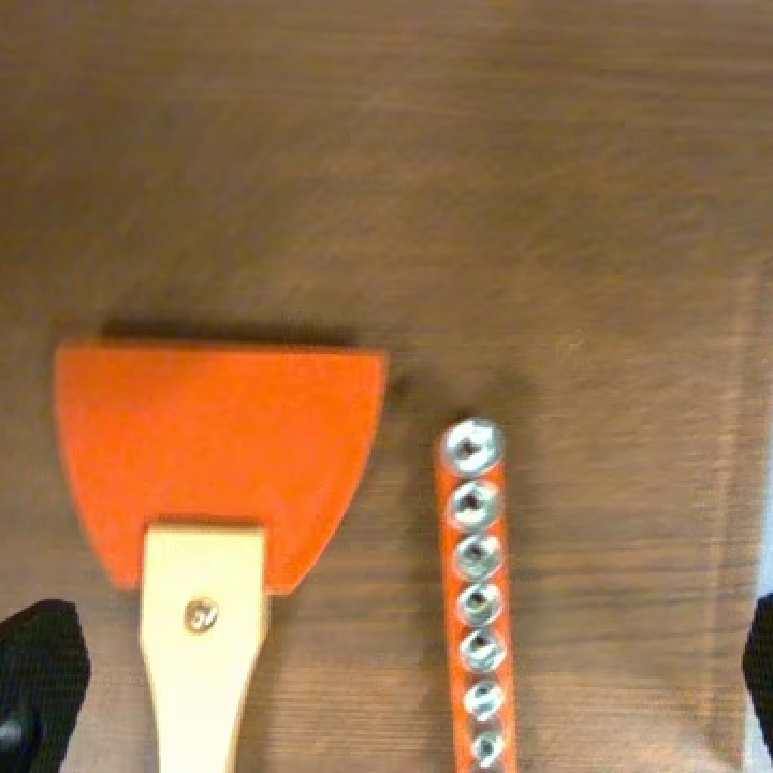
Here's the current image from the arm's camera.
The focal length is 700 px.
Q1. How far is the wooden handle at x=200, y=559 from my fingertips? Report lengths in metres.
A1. ~0.123 m

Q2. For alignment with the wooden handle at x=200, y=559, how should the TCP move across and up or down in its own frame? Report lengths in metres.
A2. left 0.062 m, down 0.060 m

